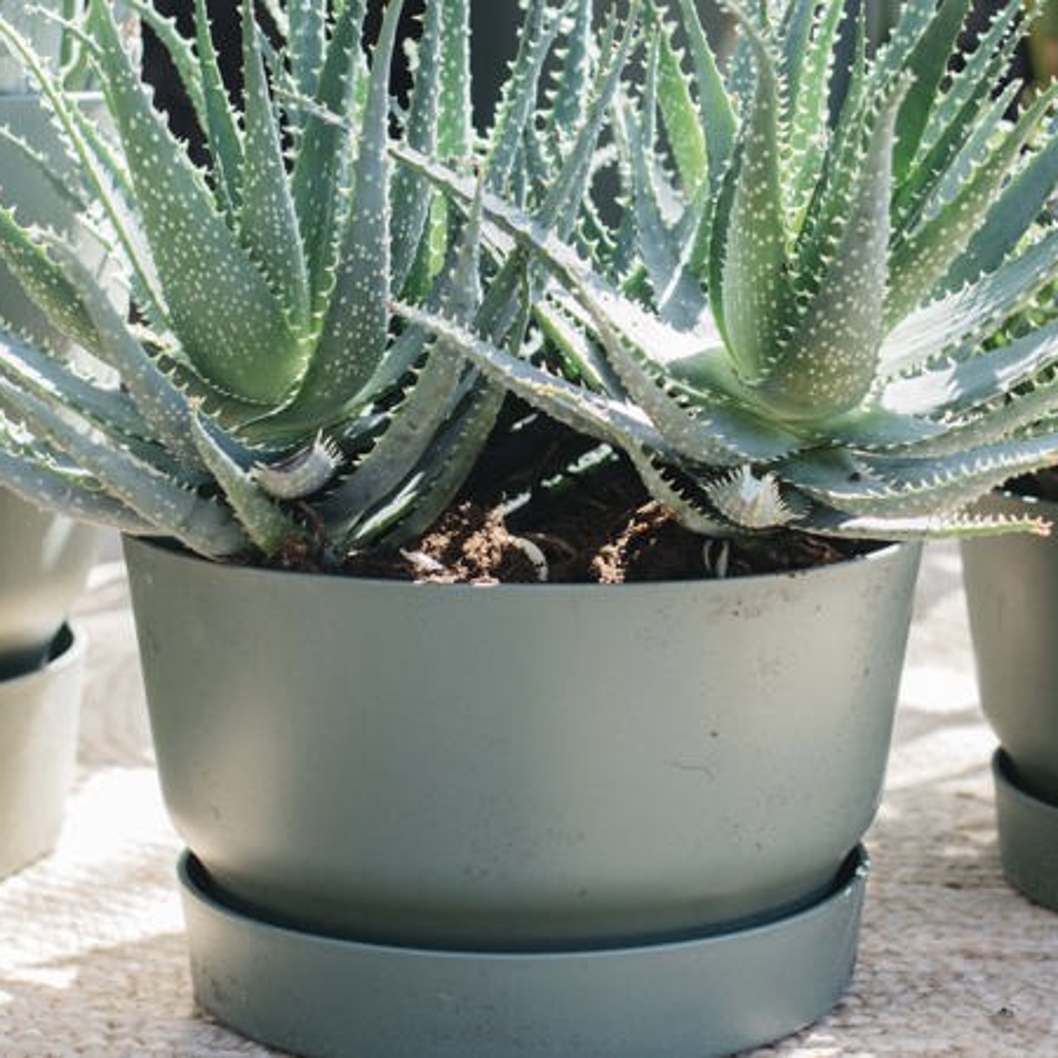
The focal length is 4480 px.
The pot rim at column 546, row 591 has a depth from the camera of 109cm.
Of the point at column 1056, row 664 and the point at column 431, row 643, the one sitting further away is the point at column 1056, row 664.
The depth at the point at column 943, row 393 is 113cm.
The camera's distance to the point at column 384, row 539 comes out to 114cm.
